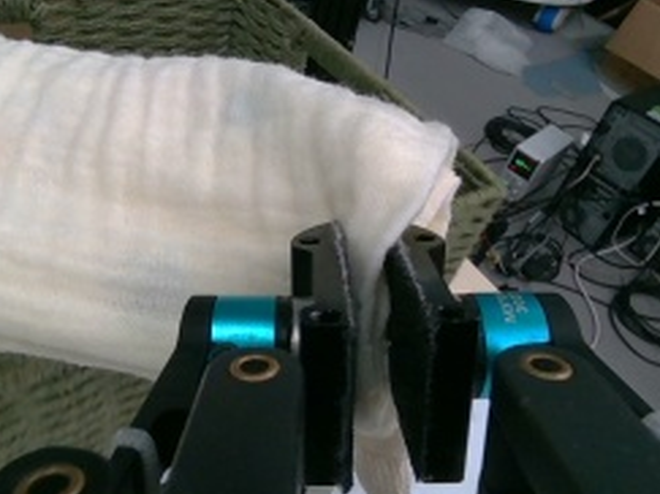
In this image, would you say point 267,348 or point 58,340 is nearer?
point 267,348

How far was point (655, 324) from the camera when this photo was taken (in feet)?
4.650

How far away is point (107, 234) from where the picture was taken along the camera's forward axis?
0.129 meters

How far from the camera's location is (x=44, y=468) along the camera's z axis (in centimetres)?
5.2

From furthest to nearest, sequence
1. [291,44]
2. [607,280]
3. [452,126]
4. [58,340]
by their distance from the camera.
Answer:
[452,126], [607,280], [291,44], [58,340]

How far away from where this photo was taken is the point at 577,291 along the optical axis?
4.769ft

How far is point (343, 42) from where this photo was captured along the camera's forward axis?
131.2 centimetres

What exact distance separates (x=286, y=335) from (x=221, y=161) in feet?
0.220

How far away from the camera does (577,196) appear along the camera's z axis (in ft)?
5.051

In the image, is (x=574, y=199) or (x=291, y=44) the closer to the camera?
(x=291, y=44)

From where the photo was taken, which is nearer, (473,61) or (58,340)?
(58,340)

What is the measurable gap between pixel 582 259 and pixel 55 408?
4.993ft

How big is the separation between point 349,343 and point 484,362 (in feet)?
0.060

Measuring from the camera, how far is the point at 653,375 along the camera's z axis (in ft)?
4.315

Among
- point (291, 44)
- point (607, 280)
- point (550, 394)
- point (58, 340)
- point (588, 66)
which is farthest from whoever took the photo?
point (588, 66)

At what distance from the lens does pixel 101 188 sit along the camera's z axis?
13.4 centimetres

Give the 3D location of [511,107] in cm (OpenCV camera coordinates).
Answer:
(62.2, -48.0, 206.2)

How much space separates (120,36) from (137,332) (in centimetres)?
32.2

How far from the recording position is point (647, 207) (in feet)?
4.748

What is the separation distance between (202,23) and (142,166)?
0.325 metres

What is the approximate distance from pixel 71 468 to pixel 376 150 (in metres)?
0.080

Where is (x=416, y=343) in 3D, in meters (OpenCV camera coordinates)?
(0.012, 0.013, 0.083)

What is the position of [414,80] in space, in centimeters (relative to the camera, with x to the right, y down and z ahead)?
(28.7, -57.5, 205.2)
